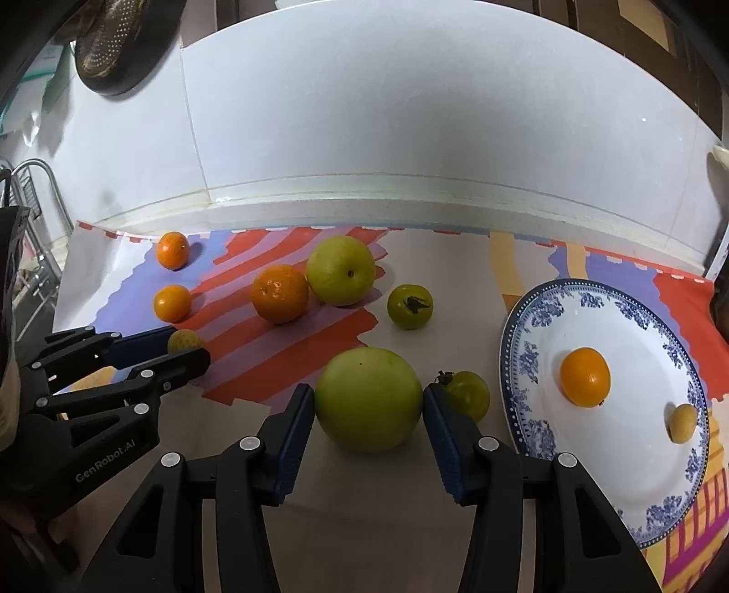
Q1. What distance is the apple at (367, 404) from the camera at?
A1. 10.2 centimeters

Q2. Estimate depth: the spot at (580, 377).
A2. 12.2 centimeters

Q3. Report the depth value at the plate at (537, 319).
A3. 17.1 centimeters

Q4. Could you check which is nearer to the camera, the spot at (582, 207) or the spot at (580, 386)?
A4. The spot at (580, 386)

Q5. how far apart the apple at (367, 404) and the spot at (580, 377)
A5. 12.1 centimeters

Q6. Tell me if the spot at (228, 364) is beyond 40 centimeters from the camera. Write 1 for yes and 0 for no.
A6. 0

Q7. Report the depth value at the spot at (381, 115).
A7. 19.9 centimeters

